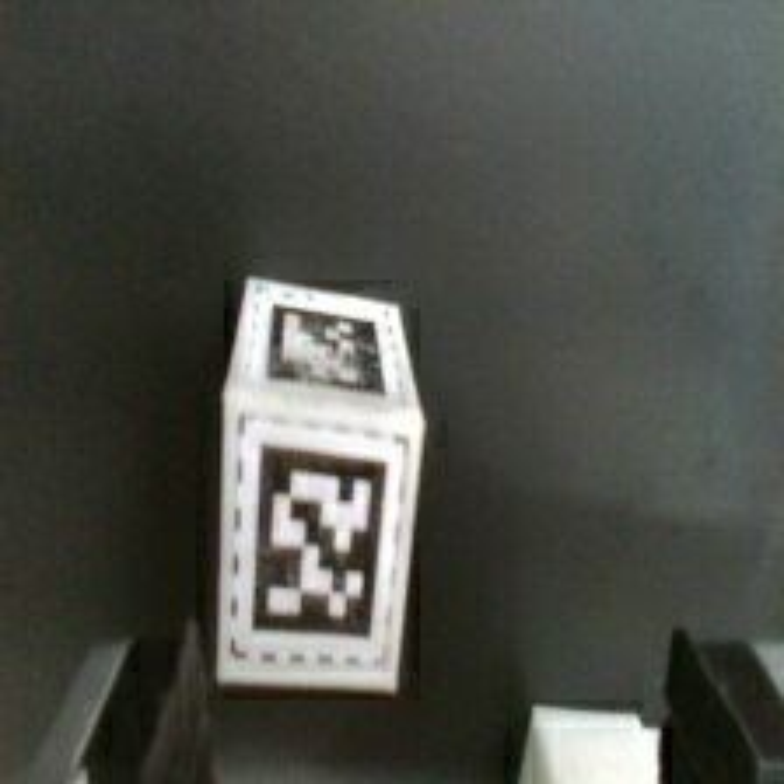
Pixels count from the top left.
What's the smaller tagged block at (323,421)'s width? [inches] Around 1.2 inches.
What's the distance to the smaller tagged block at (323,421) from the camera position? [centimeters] Around 8.6 centimeters.
